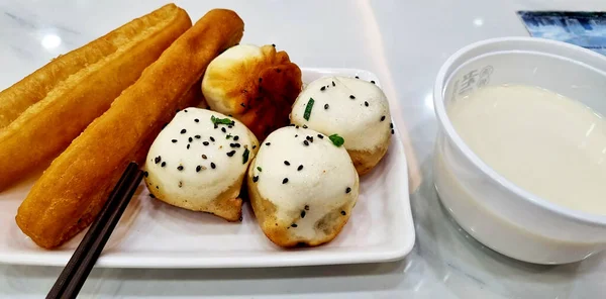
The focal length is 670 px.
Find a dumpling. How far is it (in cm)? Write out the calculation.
Location: (302, 187)
Endpoints: (296, 127), (307, 244)
Apparent size = sqrt((307 - 296)^2 + (244 - 127)^2) = 118 px
True size ≈ 5.7 cm
Depth = focal length * true size / apparent size = 670 * 5.7 / 118 = 32.4 cm
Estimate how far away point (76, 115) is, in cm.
36.4
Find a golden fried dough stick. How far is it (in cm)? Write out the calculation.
Location: (121, 134)
Endpoints: (30, 235), (232, 11)
Apparent size = sqrt((232 - 30)^2 + (235 - 11)^2) = 302 px
True size ≈ 15.7 cm
Depth = focal length * true size / apparent size = 670 * 15.7 / 302 = 34.8 cm
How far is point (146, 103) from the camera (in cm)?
36.1
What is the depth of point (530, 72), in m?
0.37
